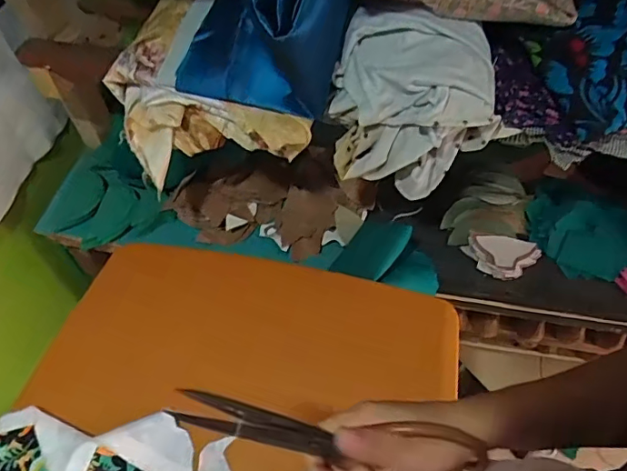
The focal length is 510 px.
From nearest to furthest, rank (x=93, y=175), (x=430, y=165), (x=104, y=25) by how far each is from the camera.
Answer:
1. (x=430, y=165)
2. (x=104, y=25)
3. (x=93, y=175)

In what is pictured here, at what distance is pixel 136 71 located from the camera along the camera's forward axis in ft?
1.996

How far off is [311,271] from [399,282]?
0.515 ft

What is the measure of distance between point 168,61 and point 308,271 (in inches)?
11.98

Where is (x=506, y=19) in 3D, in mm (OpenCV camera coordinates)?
(221, -246, 572)

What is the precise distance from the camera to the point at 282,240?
830 millimetres

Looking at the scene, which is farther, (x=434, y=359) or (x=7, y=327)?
(x=7, y=327)

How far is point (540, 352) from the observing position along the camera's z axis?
1089 millimetres

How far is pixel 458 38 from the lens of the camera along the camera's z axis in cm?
56.5

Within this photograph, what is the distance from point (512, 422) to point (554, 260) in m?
0.503

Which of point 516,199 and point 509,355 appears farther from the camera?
point 509,355

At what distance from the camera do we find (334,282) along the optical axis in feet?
2.134

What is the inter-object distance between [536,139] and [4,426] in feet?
2.246

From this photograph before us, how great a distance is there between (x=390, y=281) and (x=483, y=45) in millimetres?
346

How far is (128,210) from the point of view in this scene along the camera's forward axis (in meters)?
0.854

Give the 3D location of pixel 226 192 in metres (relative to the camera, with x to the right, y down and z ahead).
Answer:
(-0.141, -0.071, 0.850)

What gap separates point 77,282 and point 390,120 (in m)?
0.681

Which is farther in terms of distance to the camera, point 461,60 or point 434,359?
point 434,359

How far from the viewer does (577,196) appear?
810 mm

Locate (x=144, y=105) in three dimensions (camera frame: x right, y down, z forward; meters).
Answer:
(-0.202, -0.155, 0.628)

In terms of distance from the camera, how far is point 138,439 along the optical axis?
532mm

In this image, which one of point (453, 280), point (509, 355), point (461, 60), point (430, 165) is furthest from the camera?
point (509, 355)

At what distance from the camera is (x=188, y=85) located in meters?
0.597
